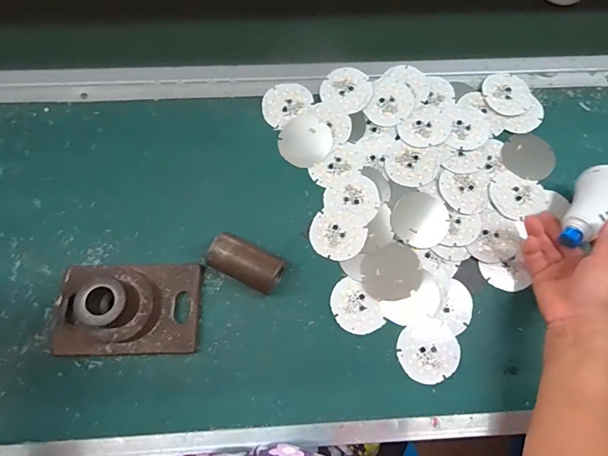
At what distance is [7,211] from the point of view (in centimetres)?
47.3

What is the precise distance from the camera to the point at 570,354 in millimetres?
314

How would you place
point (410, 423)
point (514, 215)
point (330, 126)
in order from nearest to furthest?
point (410, 423), point (514, 215), point (330, 126)

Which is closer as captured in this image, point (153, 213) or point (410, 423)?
point (410, 423)

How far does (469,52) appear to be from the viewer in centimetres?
49.2

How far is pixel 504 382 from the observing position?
389 millimetres

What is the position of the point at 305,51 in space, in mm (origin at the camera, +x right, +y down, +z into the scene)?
(4, -219, 504)

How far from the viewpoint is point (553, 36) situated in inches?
19.33

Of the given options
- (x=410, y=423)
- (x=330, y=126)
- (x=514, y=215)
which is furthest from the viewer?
(x=330, y=126)

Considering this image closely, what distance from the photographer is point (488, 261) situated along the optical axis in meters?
0.42

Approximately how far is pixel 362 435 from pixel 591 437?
0.19m

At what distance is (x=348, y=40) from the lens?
0.50 meters

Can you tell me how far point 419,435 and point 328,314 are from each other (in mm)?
144

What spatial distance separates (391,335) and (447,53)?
1.159ft

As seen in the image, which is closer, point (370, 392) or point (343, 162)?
point (370, 392)

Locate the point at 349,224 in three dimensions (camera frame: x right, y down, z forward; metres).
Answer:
(0.050, -0.004, 0.436)

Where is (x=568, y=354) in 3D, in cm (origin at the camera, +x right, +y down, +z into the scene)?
(21.9, 10.5, 31.5)

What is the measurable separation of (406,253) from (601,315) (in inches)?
7.07

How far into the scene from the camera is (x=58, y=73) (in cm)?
52.0

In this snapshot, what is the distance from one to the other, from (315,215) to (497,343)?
23.3 centimetres

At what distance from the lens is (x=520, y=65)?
1.582 ft

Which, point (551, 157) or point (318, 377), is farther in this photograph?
point (551, 157)

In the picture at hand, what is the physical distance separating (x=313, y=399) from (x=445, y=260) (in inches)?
7.71
